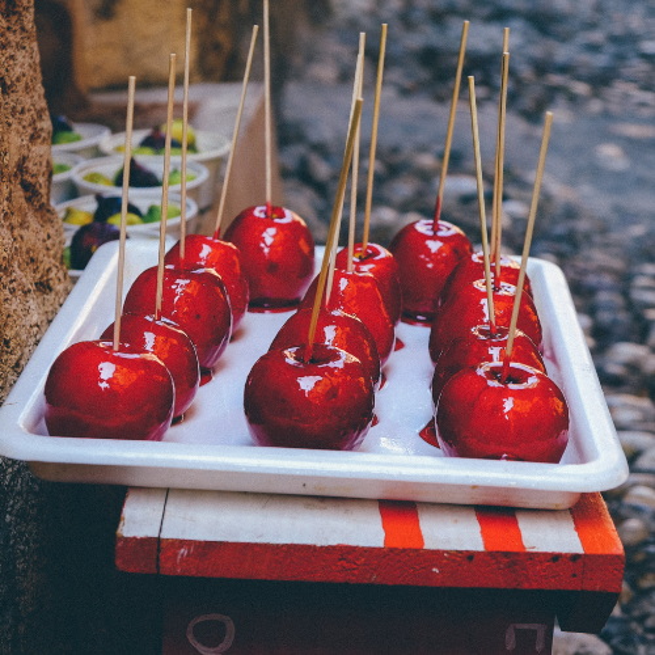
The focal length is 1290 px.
1. Depth-wise, the white plastic container located at (143, 207) or the red candied apple located at (503, 415): which comes first?
red candied apple
2. closest to cam between the wooden skewer stick located at (123, 206) and point (54, 84)?
wooden skewer stick located at (123, 206)
3. Using depth, how far is the red candied apple located at (503, 415) from the wooden skewer stick located at (123, 206) in inches? Leave out the unit.
9.4
4. Camera distance of point (39, 459) in inches? Leave out the unit.
26.6
5. How far into the scene is point (409, 304), counting from the camera in inches? Leave out the unit.
37.4
6. Is point (43, 518) farther from the camera than the orange and white striped wood, or is it the other way around?
point (43, 518)
